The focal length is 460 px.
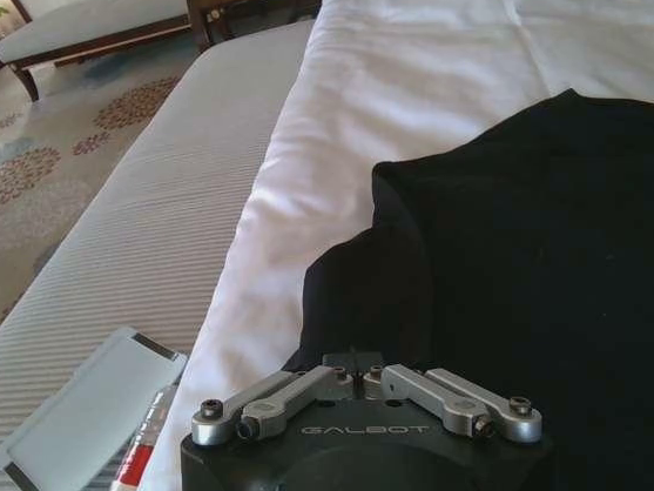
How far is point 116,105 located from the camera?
266.8 cm

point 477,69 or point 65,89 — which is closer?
point 477,69

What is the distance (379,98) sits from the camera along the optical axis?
516 millimetres

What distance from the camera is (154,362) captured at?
53.5cm

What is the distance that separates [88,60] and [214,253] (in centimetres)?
366.4

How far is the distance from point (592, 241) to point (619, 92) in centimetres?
19.0

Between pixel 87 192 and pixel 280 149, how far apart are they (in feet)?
5.754

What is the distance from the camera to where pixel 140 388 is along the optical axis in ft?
1.673

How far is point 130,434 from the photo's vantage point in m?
0.466

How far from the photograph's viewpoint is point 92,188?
1.959m

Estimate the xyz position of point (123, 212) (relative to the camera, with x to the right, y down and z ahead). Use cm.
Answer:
(-36.7, -6.0, 83.3)

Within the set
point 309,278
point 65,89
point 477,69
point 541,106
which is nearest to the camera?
point 309,278

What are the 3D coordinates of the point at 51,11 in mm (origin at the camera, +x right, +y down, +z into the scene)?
(-2000, -1698, 3348)

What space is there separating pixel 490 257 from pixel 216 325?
0.193 meters

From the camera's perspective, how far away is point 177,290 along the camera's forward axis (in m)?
0.628

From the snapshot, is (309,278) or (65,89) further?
(65,89)

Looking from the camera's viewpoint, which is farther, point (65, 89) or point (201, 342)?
point (65, 89)

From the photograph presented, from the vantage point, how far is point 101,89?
9.679 ft

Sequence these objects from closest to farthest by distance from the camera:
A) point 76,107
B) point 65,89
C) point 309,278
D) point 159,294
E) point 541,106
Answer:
point 309,278 → point 541,106 → point 159,294 → point 76,107 → point 65,89

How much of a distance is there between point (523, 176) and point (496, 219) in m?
0.052

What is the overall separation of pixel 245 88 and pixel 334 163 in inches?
29.91

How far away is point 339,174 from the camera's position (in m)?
0.429

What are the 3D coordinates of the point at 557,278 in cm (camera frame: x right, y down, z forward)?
(13.0, 1.9, 26.0)
